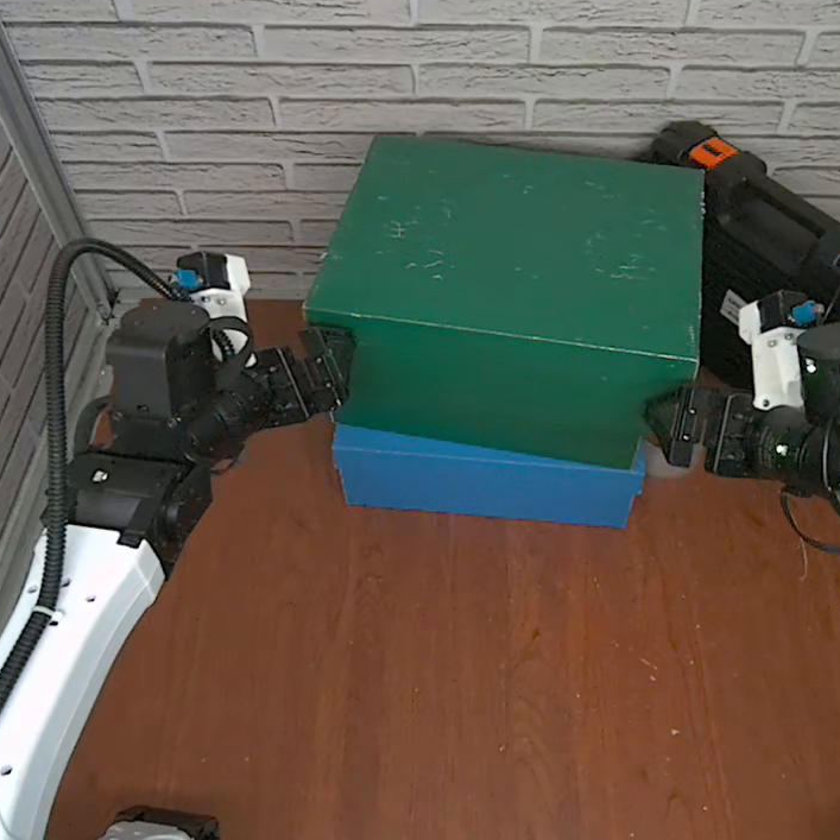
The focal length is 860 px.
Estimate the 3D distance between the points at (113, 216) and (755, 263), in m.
0.84
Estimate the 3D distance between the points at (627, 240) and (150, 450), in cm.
45.4
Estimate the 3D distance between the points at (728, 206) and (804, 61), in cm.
19.8
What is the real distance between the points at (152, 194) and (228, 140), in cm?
14.3
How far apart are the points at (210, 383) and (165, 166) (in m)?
0.64
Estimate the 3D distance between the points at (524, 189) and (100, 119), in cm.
56.9
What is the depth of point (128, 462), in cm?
57.0
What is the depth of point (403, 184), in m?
0.84
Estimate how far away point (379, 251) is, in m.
0.78
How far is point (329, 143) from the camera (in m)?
1.09
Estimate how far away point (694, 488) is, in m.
1.04
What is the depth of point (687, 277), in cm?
75.7
